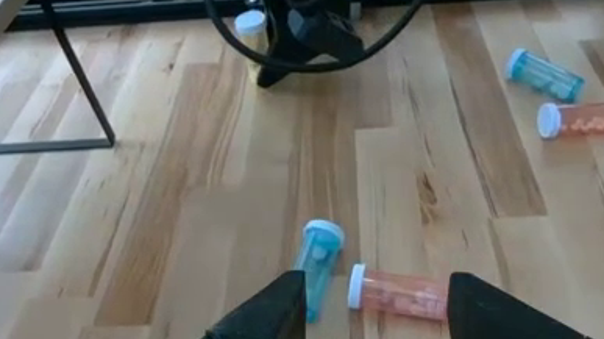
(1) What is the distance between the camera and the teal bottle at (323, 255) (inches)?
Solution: Around 12.7 in.
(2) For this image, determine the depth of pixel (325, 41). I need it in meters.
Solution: About 0.422 m.
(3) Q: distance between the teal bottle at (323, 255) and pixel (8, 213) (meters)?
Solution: Around 0.252 m, point to point.
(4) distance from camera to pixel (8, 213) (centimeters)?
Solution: Pixel (8, 213) sits about 40.1 cm away.
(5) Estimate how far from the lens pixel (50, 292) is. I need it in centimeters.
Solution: I'd say 34.2 cm.
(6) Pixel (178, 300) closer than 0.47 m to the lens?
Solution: yes
